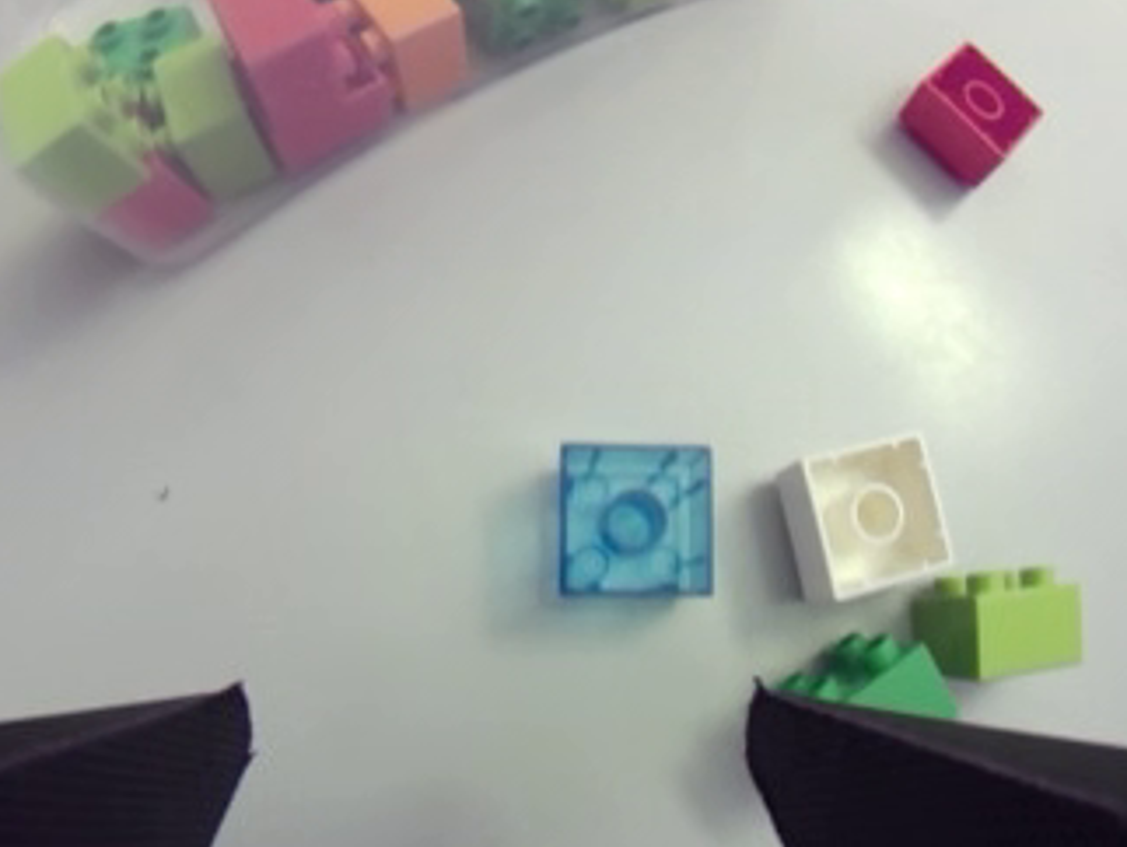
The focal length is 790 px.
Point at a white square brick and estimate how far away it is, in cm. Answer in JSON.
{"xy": [862, 516], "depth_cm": 16.0}
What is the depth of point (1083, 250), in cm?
18.7
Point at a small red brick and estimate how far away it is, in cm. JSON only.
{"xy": [974, 110], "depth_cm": 17.2}
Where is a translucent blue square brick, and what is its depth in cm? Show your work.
Pixel: (638, 519)
Endpoints: (558, 519), (708, 519)
Apparent span = 708 - 558 = 150 px
True span ~ 3.1 cm
Depth = focal length * true span / apparent span = 790 * 3.1 / 150 = 16.3 cm
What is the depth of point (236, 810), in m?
0.176
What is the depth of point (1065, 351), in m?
0.184
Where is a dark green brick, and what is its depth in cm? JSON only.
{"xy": [862, 673], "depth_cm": 15.2}
